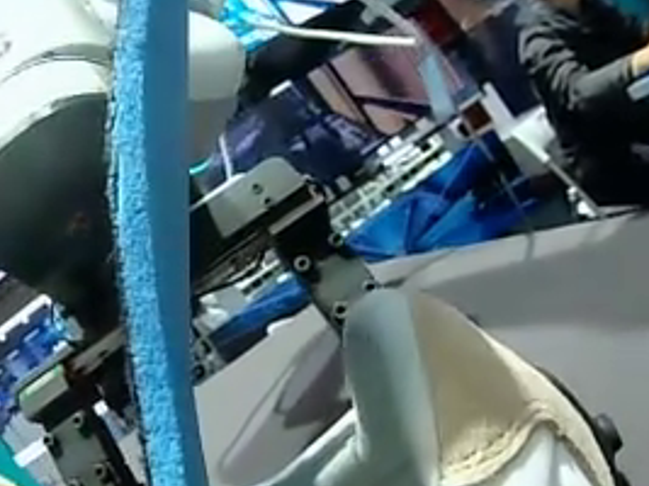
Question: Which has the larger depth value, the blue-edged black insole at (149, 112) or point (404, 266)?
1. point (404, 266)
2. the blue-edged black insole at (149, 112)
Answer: 1. point (404, 266)

